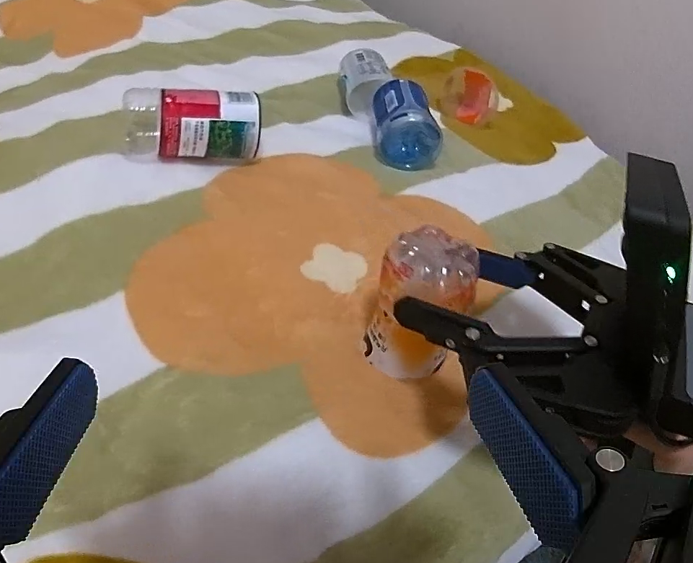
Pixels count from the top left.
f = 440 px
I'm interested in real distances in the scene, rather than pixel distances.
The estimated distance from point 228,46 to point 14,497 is 52 cm.
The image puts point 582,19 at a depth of 62 cm.
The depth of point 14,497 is 6 cm.
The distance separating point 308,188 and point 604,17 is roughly 66 cm.
